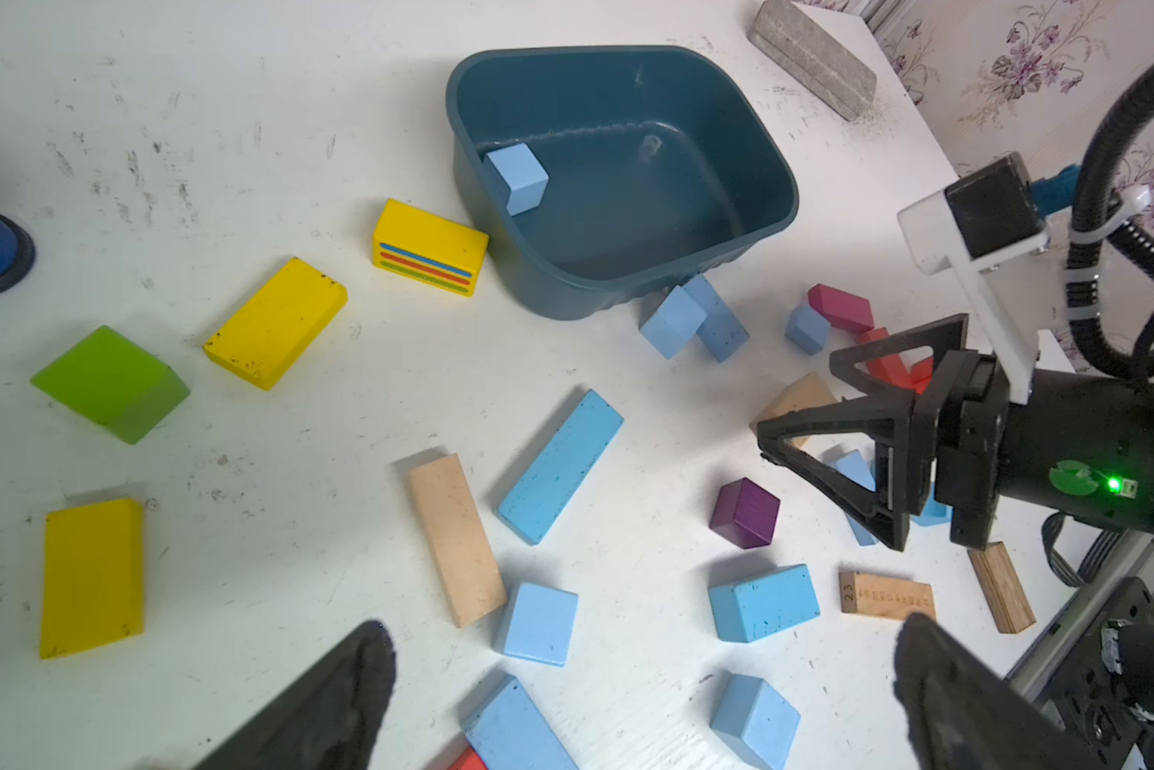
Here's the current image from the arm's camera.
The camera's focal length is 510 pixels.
Carrying the blue brick at <532, 636> to the cube at <105, 378> means a horizontal move to the left in the frame.
To place the blue block at <532, 768> at the cube at <105, 378>, the robot would have to move it horizontally to the left in the image.
In image terms, the vertical direction the blue brick at <532, 636> must move to reach the cube at <105, 378> is up.
